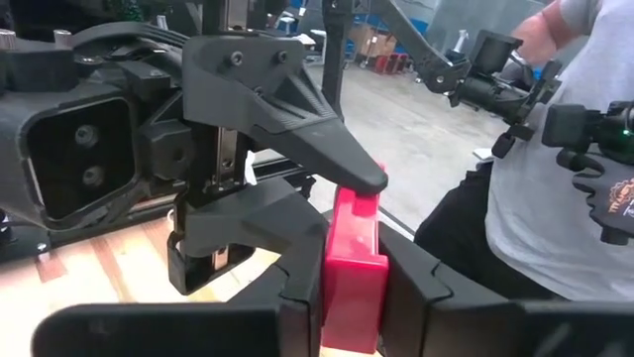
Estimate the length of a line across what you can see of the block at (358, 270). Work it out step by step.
True size ≈ 1.6 cm
Edge pixels: (324, 267), (387, 273)
Apparent size = √((387 - 324)² + (273 - 267)²) = 63 px
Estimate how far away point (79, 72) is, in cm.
11.8
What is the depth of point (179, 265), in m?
0.17
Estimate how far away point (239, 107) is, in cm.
11.7
